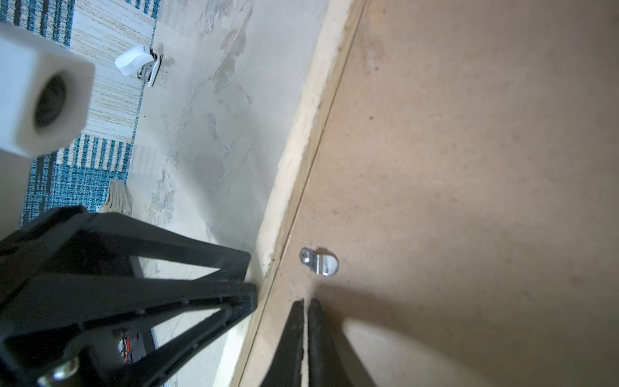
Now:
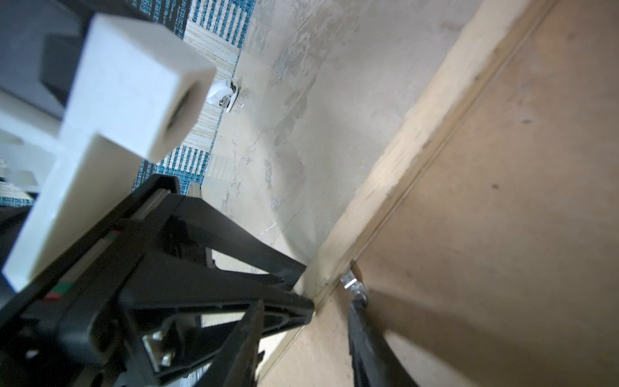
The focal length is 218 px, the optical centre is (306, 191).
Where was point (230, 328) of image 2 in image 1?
moved
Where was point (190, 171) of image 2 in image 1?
[108, 168]
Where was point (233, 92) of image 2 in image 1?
[154, 60]
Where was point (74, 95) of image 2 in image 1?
out of view
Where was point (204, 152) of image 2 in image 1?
[124, 143]
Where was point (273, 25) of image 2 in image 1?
out of view
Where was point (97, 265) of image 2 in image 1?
moved
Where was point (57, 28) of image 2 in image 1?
out of view
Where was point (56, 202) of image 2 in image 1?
out of view
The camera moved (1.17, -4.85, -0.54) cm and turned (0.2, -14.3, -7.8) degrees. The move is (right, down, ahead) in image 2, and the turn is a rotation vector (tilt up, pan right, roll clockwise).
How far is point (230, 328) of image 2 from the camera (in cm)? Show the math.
In image 1: it moved, so can't triangulate
Estimated depth ≈ 11.5 cm
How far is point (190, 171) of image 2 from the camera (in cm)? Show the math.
In image 1: (108, 168)
Lens distortion: small
With the camera's turn undone = (108, 168) rotated by (-0.2, 14.3, 7.8) degrees = (194, 153)
Shift in y = 153 − 171 = -18 px
Pixels from centre = 153 − 191 = -38 px
Depth = (focal length × move down − pixels from centre × move ahead) / shift = (218 × (-4.85) − (-38) × (-0.54)) / (-18) = (-1057.3 − 20.52) / (-18) = -1077.82 / (-18) = 59.9 cm
